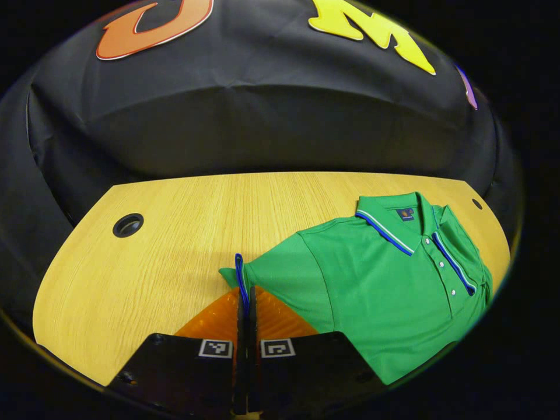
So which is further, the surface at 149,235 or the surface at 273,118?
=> the surface at 273,118
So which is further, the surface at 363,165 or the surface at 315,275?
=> the surface at 363,165
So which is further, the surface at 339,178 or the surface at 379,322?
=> the surface at 339,178
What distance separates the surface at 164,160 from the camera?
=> 11.6 inches
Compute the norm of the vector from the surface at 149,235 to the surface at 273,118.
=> 10.7 inches
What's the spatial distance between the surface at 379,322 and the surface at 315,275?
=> 3.5 inches
